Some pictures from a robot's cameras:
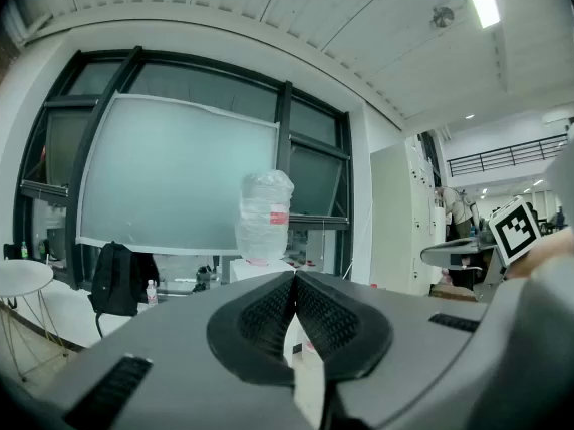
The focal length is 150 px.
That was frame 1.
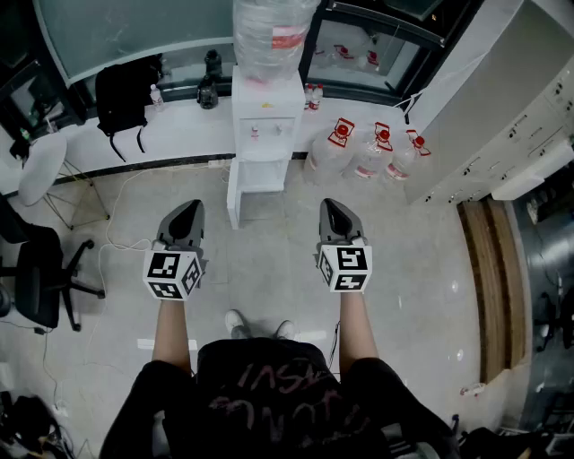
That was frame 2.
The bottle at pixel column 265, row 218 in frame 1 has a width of 23.3 centimetres.
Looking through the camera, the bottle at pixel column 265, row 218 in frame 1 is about 66.4 centimetres away.
